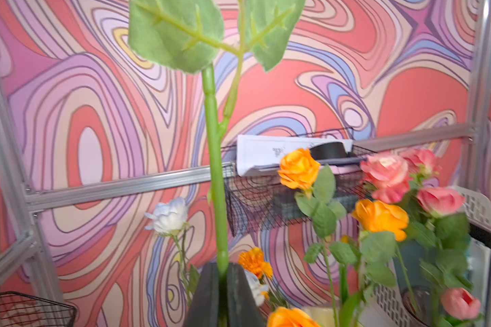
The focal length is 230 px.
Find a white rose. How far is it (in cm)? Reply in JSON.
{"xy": [169, 216], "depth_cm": 37.6}
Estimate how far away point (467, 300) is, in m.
0.325
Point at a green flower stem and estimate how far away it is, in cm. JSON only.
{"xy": [414, 303], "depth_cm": 43.4}
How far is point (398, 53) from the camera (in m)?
0.617
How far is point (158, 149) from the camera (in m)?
0.560
